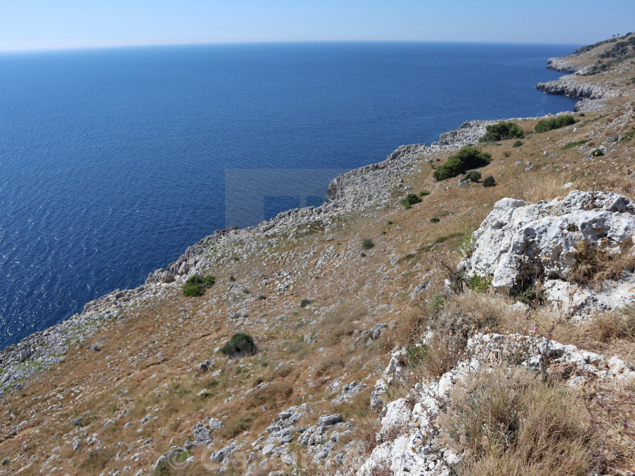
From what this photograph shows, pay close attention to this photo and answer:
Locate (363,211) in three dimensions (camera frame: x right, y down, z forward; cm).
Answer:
(490, -280, 3681)

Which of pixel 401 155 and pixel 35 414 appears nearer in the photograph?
pixel 35 414

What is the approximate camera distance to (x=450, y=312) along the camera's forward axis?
7.52 meters

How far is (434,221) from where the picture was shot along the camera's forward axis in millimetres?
27109

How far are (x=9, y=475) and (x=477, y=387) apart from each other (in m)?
19.9

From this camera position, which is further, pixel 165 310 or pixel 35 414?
pixel 165 310

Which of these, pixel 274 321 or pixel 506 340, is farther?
pixel 274 321

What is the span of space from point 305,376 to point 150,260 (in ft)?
128

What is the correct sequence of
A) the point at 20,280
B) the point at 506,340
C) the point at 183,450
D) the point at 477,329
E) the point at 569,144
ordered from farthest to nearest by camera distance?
the point at 20,280
the point at 569,144
the point at 183,450
the point at 477,329
the point at 506,340

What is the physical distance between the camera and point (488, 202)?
25218 mm

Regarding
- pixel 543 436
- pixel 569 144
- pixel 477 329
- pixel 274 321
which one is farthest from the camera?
pixel 569 144

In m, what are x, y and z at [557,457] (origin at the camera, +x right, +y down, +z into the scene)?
(2.63, 2.42, 3.86)

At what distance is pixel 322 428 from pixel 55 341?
28079mm

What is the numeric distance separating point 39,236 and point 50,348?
32441 mm

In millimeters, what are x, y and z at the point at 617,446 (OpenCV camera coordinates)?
(3234, 2254, 3813)

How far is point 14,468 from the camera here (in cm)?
1453

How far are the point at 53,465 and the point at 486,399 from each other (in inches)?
697

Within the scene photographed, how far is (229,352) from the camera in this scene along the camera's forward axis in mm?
18110

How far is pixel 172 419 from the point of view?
1349cm

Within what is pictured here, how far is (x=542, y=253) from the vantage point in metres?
7.41

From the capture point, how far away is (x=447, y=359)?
6.40 metres

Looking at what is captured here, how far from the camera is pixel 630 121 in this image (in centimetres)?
3048

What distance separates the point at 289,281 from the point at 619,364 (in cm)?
2265
